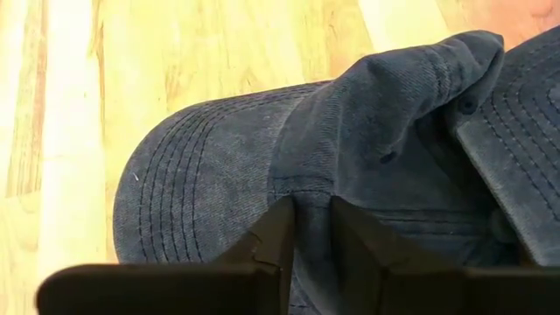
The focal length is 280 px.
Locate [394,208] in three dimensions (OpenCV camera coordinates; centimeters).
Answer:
(4.6, 2.0, 11.5)

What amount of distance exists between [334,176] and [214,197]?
4.9cm

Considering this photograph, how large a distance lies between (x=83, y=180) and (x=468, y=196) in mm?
220

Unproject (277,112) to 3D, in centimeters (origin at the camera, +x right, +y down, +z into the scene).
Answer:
(-0.2, -2.2, 12.5)

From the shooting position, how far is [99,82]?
20.4 centimetres

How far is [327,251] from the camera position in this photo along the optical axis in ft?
0.301

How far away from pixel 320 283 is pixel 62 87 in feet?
0.760

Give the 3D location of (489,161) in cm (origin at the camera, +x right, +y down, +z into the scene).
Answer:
(8.2, 0.0, 10.9)

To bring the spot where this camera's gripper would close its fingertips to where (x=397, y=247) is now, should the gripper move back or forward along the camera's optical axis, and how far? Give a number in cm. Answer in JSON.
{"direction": "back", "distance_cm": 4.4}

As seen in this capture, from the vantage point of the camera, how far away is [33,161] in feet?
0.638

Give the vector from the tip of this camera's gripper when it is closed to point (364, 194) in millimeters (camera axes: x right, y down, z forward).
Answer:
(23, -5, 5)

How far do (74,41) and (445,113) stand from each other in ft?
0.864

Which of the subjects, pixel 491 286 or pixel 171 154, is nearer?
pixel 491 286

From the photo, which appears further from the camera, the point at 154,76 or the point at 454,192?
the point at 154,76

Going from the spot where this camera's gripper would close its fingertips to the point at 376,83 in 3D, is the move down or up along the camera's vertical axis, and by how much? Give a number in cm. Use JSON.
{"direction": "up", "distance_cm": 4.7}

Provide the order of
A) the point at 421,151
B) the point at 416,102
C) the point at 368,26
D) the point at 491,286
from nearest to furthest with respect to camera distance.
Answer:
1. the point at 491,286
2. the point at 416,102
3. the point at 421,151
4. the point at 368,26

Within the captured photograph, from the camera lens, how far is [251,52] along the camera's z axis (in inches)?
7.50

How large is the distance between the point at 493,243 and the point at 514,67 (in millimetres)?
78

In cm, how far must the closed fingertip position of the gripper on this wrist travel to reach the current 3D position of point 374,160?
3.4

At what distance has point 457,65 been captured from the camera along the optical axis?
105 millimetres

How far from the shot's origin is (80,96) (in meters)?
0.203

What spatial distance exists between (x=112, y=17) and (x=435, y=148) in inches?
9.73

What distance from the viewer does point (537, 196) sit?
0.102 metres

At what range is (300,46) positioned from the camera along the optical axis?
18.6 cm

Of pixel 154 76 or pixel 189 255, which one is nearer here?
pixel 189 255

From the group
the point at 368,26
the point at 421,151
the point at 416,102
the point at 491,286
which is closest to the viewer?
the point at 491,286

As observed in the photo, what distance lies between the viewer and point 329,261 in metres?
0.092
